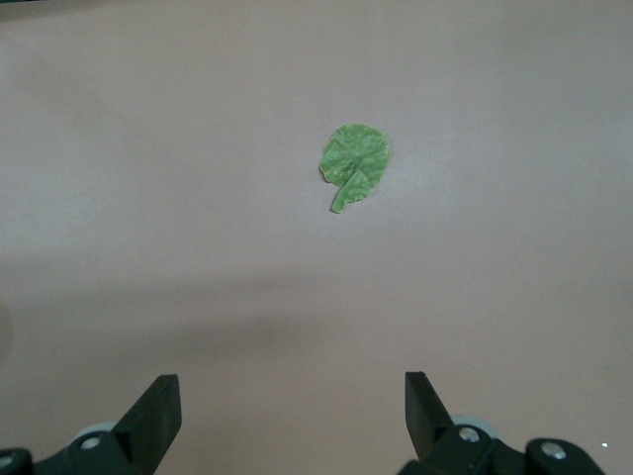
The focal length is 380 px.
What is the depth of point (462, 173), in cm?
62.4
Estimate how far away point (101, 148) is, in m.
0.62
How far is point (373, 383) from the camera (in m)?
0.64
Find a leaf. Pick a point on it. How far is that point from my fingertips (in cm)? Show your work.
Where the fingertips would meet: at (293, 378), depth ≈ 16.4 cm
Leaf: at (357, 152), depth ≈ 62.3 cm
Ahead = object depth − fingertip depth = 62.3 − 16.4 = 45.9 cm
Right of the fingertips ≈ 7.4 cm
Down from the fingertips ≈ -20.0 cm
Straight-line distance = √(ahead² + right² + down²) = √(45.9² + 7.4² + (-20.0)²) = 50.6 cm
